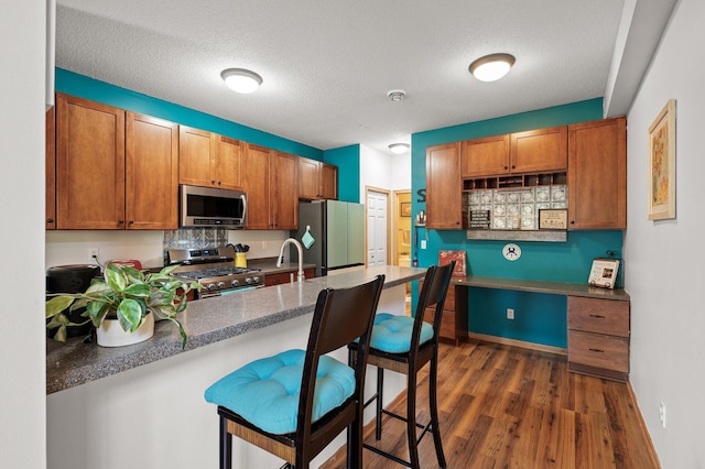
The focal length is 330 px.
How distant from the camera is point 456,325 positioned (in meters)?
3.76

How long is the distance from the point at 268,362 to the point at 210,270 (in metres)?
2.69

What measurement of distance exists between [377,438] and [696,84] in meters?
2.33

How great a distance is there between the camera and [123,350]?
0.85 m

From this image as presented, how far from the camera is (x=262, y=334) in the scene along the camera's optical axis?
1.48 meters

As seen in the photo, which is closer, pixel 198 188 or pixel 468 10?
pixel 468 10

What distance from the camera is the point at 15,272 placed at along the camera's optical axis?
54cm

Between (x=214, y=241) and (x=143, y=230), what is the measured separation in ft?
2.60

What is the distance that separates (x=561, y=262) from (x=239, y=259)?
3.62 meters

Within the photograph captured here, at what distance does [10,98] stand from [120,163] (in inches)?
111

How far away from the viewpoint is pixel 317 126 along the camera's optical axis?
4.23 metres

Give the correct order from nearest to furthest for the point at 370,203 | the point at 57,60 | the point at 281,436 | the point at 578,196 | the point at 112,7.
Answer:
the point at 281,436
the point at 112,7
the point at 57,60
the point at 578,196
the point at 370,203

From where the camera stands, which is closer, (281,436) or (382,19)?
(281,436)

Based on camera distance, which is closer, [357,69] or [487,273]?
[357,69]

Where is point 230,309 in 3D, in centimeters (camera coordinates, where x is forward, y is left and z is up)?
(130, 48, -30)

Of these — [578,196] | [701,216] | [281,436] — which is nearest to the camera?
[281,436]

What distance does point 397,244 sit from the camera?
6188 millimetres

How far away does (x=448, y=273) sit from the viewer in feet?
5.67

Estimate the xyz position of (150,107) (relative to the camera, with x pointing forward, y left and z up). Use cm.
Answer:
(333, 202, 127)

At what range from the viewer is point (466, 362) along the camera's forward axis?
3.30m

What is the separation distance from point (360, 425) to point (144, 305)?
84 cm

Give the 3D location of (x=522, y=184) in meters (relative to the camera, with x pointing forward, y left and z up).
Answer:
(3.65, -1.87, 0.55)

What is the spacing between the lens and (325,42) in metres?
2.39
